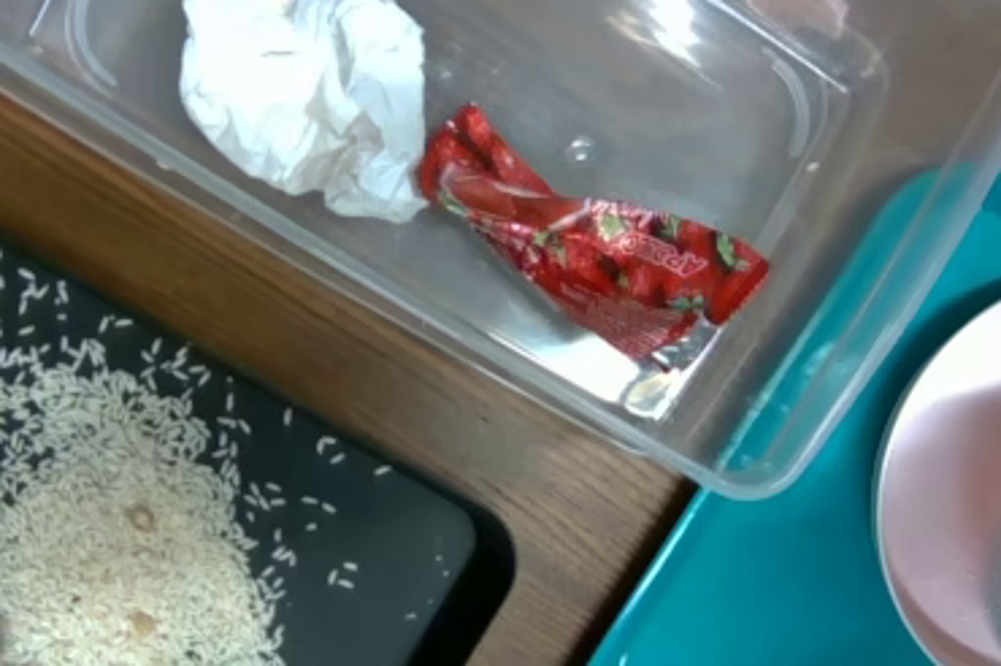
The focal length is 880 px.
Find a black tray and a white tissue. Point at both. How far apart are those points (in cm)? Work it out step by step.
Black tray: pixel (388, 634), depth: about 36.5 cm
White tissue: pixel (304, 39), depth: about 30.5 cm
Gap in the image plane: about 22.3 cm
Depth gap = 36.5 - 30.5 = 6.0 cm
Distance = sqrt(gap in the image plane^2 + depth gap^2) = sqrt(22.3^2 + 6.0^2) = 23.1 cm
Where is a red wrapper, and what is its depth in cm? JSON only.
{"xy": [642, 272], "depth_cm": 30.7}
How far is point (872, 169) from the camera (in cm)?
35.3
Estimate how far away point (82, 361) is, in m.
0.346
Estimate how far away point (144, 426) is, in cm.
35.0
